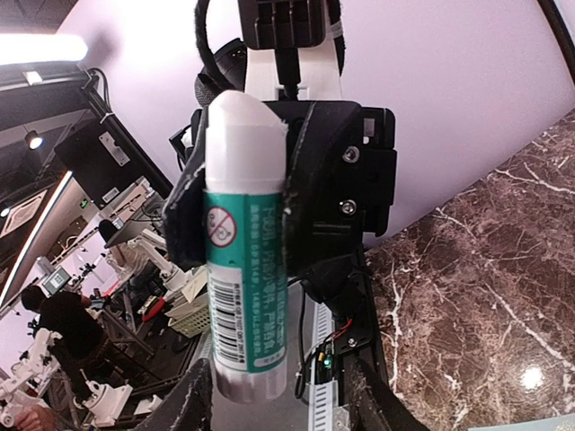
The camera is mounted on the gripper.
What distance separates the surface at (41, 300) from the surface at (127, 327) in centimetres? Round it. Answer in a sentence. The direct distance between the surface at (41, 300) and the surface at (127, 327) works out to 107 centimetres.
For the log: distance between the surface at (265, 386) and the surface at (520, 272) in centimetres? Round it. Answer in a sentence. The surface at (520, 272) lies at a distance from the surface at (265, 386) of about 42 centimetres.
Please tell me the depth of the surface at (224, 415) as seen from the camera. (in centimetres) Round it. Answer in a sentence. The picture puts the surface at (224, 415) at a depth of 50 centimetres.
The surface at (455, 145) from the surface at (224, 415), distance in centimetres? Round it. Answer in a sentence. The actual distance between the surface at (455, 145) and the surface at (224, 415) is close to 72 centimetres.
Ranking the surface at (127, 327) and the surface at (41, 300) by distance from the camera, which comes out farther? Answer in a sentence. Of the surface at (127, 327) and the surface at (41, 300), the one farther from the camera is the surface at (127, 327).
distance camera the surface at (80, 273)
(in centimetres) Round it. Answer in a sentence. The depth of the surface at (80, 273) is 311 centimetres.
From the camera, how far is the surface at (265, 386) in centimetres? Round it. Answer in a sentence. The surface at (265, 386) has a depth from the camera of 8 centimetres.
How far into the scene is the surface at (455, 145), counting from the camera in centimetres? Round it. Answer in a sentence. From the viewpoint of this photo, the surface at (455, 145) is 58 centimetres away.
